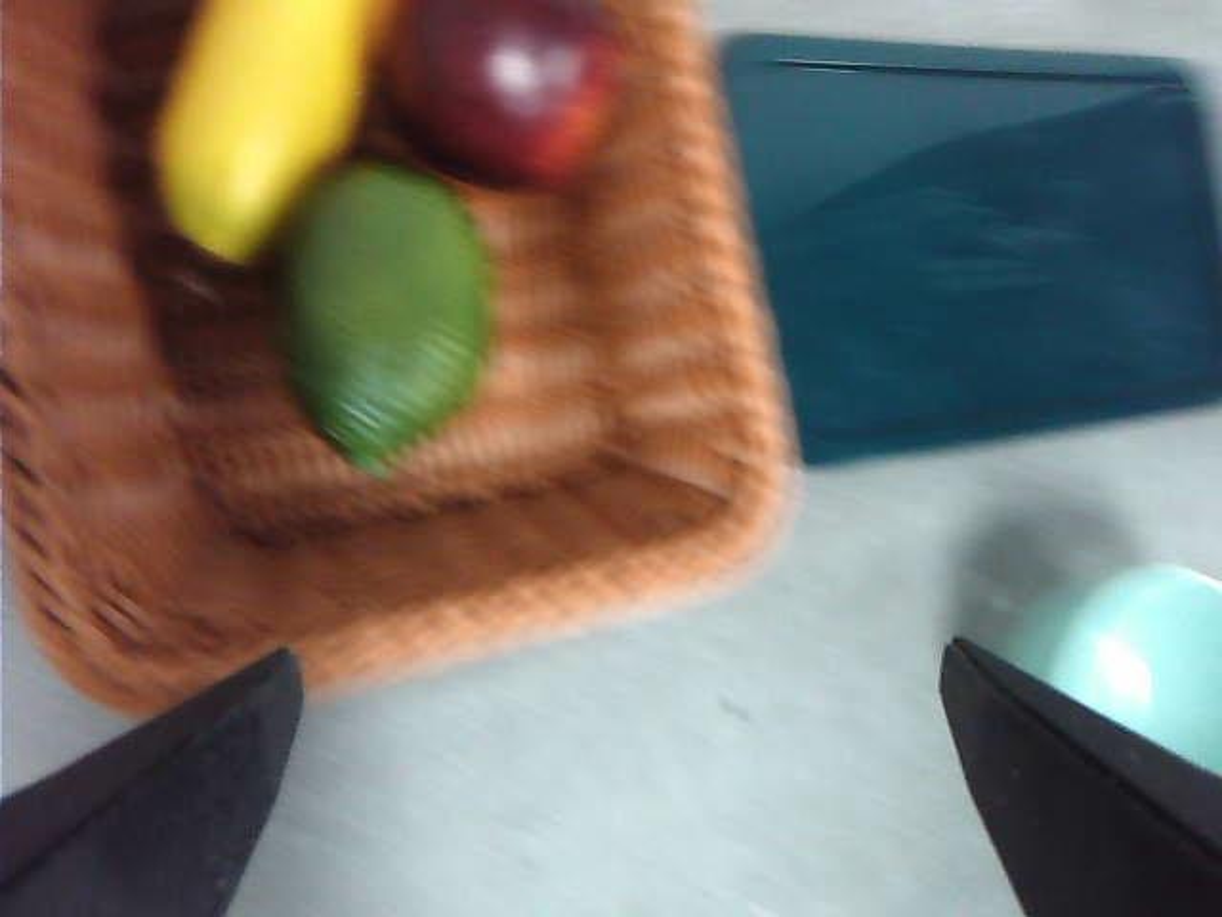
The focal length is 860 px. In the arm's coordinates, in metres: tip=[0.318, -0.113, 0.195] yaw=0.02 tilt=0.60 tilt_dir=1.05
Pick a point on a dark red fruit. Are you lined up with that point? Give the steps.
Dark red fruit: at (508, 75)
Spot straight below the gripper: (490, 630)
Gap right in the image ≈ 0.000 m
Gap up in the image ≈ 0.150 m
Image right, in the arm's axes = (cos(yaw), sin(yaw)) = (cos(0.02), sin(0.02)) = (1.000, 0.020)
Image up, in the arm's axes = (-sin(yaw), cos(yaw)) = (-0.020, 1.000)
Move = gap right × image right + gap up × image up = 0.000 × (1.000, 0.020) + 0.150 × (-0.020, 1.000) = (-0.003, 0.150) m
New position = tip + move = (0.318, -0.113) + (-0.003, 0.150) = (0.315, 0.037) m
Length of the move = √((-0.003)² + 0.150²) = 0.150 m
Lined up (within 0.02 m)? 0.150 ≥ 0.02, so no
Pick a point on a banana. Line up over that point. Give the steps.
Banana: at (249, 113)
Spot straight below the gripper: (490, 630)
Gap right in the image ≈ -0.065 m
Gap up in the image ≈ 0.138 m
Image right, in the arm's axes = (cos(yaw), sin(yaw)) = (cos(0.02), sin(0.02)) = (1.000, 0.020)
Image up, in the arm's axes = (-sin(yaw), cos(yaw)) = (-0.020, 1.000)
Move = gap right × image right + gap up × image up = -0.065 × (1.000, 0.020) + 0.138 × (-0.020, 1.000) = (-0.068, 0.137) m
New position = tip + move = (0.318, -0.113) + (-0.068, 0.137) = (0.250, 0.024) m
Length of the move = √((-0.068)² + 0.137²) = 0.153 m
Lined up before moving (within 0.02 m)? 0.153 ≥ 0.02, so no
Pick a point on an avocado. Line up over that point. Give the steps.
Avocado: at (388, 312)
Spot straight below the gripper: (490, 630)
Gap right in the image ≈ -0.028 m
Gap up in the image ≈ 0.084 m
Image right, in the arm's axes = (cos(yaw), sin(yaw)) = (cos(0.02), sin(0.02)) = (1.000, 0.020)
Image up, in the arm's axes = (-sin(yaw), cos(yaw)) = (-0.020, 1.000)
Move = gap right × image right + gap up × image up = -0.028 × (1.000, 0.020) + 0.084 × (-0.020, 1.000) = (-0.030, 0.083) m
New position = tip + move = (0.318, -0.113) + (-0.030, 0.083) = (0.288, -0.030) m
Length of the move = √((-0.030)² + 0.083²) = 0.088 m
Lined up before moving (within 0.02 m)? 0.088 ≥ 0.02, so no
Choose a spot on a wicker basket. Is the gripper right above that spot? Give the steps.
Wicker basket: at (743, 497)
Spot straight below the gripper: (490, 630)
Gap right in the image ≈ 0.074 m
Gap up in the image ≈ 0.037 m
Image right, in the arm's axes = (cos(yaw), sin(yaw)) = (cos(0.02), sin(0.02)) = (1.000, 0.020)
Image up, in the arm's axes = (-sin(yaw), cos(yaw)) = (-0.020, 1.000)
Move = gap right × image right + gap up × image up = 0.074 × (1.000, 0.020) + 0.037 × (-0.020, 1.000) = (0.073, 0.038) m
New position = tip + move = (0.318, -0.113) + (0.073, 0.038) = (0.391, -0.075) m
Length of the move = √(0.073² + 0.038²) = 0.082 m
Lined up (within 0.02 m)? 0.082 ≥ 0.02, so no
